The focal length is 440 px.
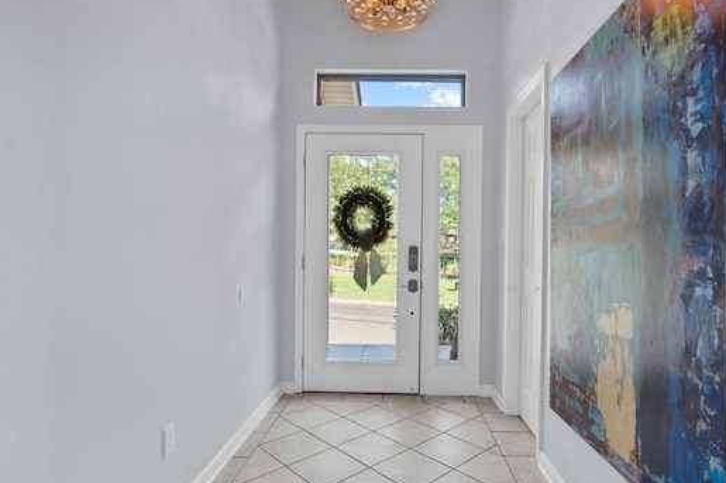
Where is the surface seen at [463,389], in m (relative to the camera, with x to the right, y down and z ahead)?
(0.82, 1.20, 3.52)

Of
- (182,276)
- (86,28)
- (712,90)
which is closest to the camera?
(712,90)

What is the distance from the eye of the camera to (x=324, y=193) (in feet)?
11.9

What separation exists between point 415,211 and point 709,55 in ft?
8.45

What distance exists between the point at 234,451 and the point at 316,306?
1.29 m

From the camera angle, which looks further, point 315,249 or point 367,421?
point 315,249

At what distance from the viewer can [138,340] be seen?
171 cm

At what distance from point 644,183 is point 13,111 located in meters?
1.76

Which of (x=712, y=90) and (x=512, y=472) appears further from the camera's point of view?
(x=512, y=472)

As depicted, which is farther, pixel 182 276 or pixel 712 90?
pixel 182 276

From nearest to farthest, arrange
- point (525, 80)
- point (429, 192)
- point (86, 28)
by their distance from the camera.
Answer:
point (86, 28) → point (525, 80) → point (429, 192)

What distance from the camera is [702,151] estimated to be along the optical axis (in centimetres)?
104

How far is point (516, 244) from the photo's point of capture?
3103 mm

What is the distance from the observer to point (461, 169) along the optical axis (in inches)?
139

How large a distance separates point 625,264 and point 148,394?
1.82 meters

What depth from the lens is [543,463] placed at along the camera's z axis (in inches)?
89.6

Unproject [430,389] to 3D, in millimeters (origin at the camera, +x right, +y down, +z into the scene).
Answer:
(554, 1199, 3538)

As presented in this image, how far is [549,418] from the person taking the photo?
7.29 feet

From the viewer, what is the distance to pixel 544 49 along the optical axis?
93.0 inches

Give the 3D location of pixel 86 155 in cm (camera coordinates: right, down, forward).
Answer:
(-85, -27, 144)

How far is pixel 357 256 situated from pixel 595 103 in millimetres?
2248

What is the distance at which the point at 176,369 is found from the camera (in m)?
1.99

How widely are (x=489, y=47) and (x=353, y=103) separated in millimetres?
1192
